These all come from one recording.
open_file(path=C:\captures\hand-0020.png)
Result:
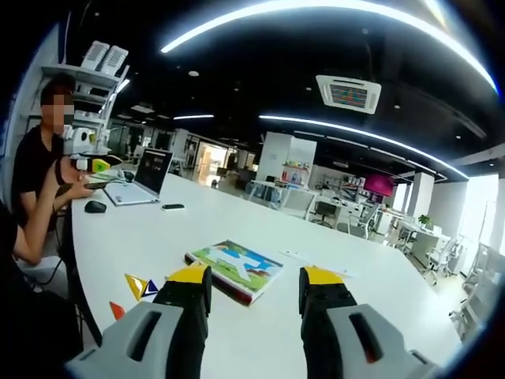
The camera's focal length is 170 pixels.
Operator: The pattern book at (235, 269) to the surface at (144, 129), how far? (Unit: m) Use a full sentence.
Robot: A string stretched from the pattern book at (235, 269) to the surface at (144, 129) would measure 6.14 m.
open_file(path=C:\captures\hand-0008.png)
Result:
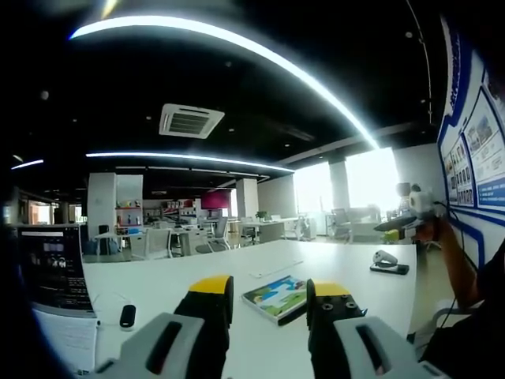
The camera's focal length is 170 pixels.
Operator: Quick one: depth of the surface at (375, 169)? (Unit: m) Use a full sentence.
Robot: As far as I can tell, the surface at (375, 169) is 3.64 m from the camera.
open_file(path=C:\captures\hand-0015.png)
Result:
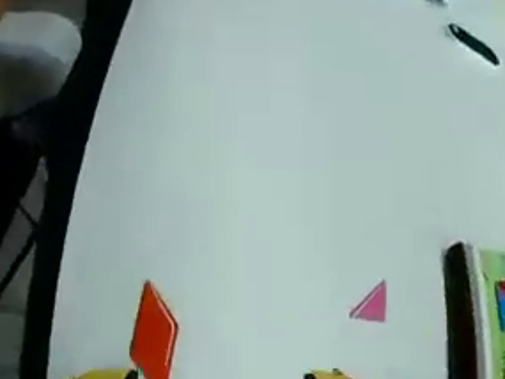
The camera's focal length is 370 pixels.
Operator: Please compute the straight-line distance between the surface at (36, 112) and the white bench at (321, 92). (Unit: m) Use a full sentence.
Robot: A string stretched from the surface at (36, 112) to the white bench at (321, 92) would measure 0.31 m.
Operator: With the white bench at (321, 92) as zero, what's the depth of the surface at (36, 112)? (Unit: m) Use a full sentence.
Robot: The surface at (36, 112) is farther from the camera than the white bench at (321, 92) by 0.06 m.
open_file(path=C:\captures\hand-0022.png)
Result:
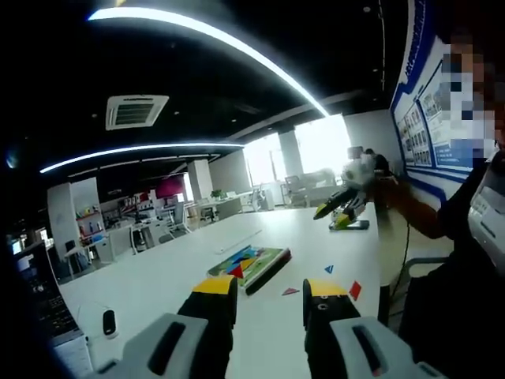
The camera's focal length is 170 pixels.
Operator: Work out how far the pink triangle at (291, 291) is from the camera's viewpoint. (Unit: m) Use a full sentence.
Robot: The camera sees the pink triangle at (291, 291) at a depth of 0.33 m.
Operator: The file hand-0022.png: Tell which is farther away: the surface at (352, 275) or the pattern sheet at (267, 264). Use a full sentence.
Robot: In terms of distance to the camera, between the surface at (352, 275) and the pattern sheet at (267, 264) the larger belongs to the pattern sheet at (267, 264).
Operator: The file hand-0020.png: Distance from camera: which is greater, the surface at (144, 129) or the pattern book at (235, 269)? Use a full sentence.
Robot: Of the surface at (144, 129) and the pattern book at (235, 269), the one with the larger depth is the surface at (144, 129).
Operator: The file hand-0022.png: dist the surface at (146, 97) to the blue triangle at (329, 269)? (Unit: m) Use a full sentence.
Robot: The distance separating the surface at (146, 97) and the blue triangle at (329, 269) is roughly 2.51 m.
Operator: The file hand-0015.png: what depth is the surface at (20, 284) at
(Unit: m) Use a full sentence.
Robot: The z-distance from the camera to the surface at (20, 284) is 0.23 m.
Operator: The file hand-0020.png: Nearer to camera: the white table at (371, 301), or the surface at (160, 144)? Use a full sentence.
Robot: Between the white table at (371, 301) and the surface at (160, 144), the one closer to the camera is the white table at (371, 301).
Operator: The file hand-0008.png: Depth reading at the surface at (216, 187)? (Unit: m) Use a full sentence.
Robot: The range from the camera to the surface at (216, 187) is 5.53 m.
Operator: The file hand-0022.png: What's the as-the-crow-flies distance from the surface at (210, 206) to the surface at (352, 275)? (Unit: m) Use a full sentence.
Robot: distance from the surface at (210, 206) to the surface at (352, 275) is roughly 4.81 m
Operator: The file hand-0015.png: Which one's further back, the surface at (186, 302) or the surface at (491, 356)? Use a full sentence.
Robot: Measured from the camera, the farther of the surface at (186, 302) and the surface at (491, 356) is the surface at (491, 356).
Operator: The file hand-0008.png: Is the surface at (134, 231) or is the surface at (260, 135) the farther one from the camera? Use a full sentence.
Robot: Looking at the surface at (134, 231) and the surface at (260, 135), the one further back is the surface at (260, 135).
